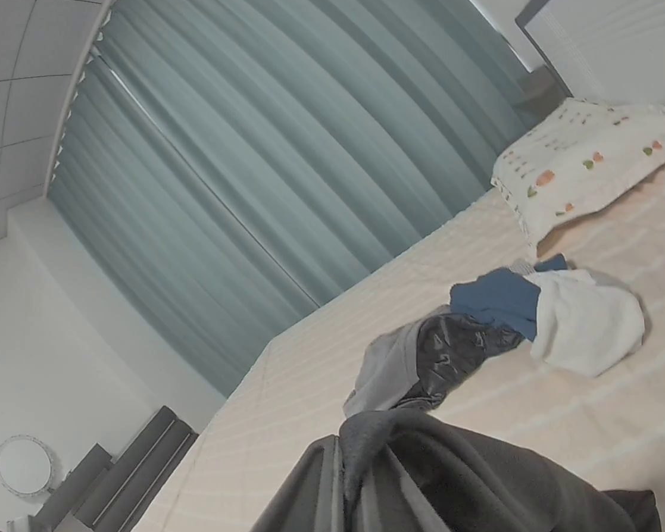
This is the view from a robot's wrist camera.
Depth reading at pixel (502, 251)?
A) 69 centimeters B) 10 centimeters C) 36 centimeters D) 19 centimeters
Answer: A)
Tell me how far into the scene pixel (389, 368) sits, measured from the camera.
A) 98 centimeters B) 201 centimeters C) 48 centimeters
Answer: C)
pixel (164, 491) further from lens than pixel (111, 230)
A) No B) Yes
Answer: A)
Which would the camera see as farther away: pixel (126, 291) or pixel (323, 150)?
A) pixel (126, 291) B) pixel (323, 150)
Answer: A)
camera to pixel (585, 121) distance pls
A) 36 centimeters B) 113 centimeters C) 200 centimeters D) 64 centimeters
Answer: D)
